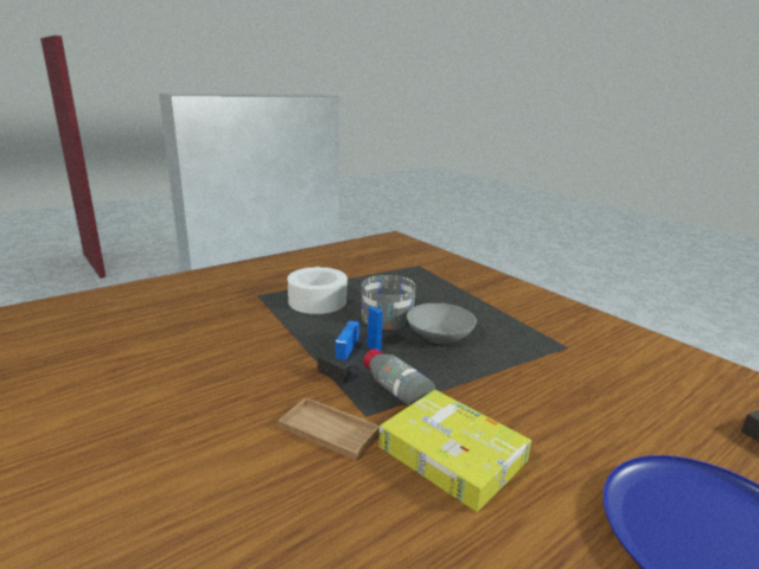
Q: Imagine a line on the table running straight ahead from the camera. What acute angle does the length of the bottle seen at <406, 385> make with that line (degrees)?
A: around 38°
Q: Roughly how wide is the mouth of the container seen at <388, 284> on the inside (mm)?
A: around 92 mm
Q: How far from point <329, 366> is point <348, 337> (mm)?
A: around 70 mm
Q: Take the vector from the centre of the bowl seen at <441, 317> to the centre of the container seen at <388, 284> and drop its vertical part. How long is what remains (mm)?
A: around 108 mm
